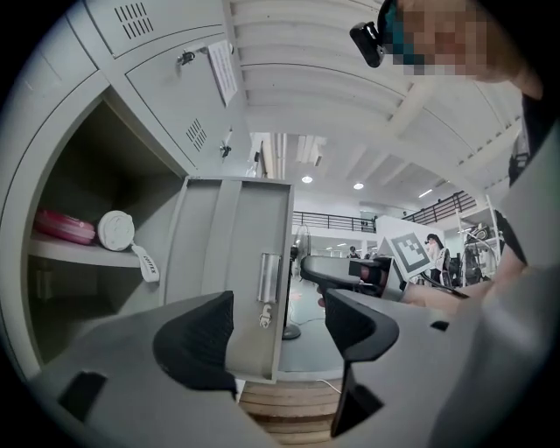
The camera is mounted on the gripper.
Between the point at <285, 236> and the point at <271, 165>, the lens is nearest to the point at <285, 236>.
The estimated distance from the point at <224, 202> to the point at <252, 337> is 0.27 m.
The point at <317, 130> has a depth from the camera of 1.29 m.
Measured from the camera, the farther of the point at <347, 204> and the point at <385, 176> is the point at <347, 204>.
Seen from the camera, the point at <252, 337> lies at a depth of 0.20 m.
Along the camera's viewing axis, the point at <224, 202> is 0.26 m out.
